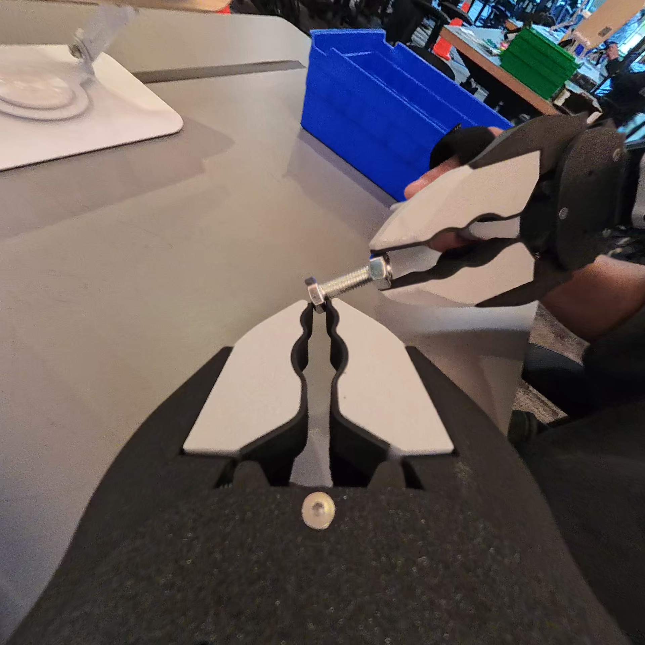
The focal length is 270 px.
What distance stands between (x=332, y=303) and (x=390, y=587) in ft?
0.305

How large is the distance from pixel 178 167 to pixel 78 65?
0.166 metres

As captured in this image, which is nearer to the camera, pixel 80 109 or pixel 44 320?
pixel 44 320

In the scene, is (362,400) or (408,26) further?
(408,26)

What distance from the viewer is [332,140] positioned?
39.6cm

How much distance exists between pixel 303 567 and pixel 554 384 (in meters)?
0.447

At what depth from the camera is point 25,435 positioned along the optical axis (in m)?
0.153

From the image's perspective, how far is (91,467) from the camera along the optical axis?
15.6 cm

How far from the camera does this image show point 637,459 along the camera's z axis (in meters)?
0.206

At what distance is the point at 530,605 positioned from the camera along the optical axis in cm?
3.9

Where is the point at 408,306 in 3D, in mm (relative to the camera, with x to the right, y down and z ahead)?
(98, -18, 307)

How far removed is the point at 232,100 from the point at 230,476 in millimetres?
489

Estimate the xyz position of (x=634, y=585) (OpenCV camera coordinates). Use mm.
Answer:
(191, 161, 166)

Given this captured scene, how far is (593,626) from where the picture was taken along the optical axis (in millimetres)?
40

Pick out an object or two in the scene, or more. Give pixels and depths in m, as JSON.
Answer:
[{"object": "counter", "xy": [139, 261], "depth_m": 0.225}, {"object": "bolt", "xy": [343, 283], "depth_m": 0.135}]

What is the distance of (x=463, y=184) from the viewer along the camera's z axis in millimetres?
124

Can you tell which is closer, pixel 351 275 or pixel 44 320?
pixel 351 275

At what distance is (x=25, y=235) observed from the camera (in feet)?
0.671
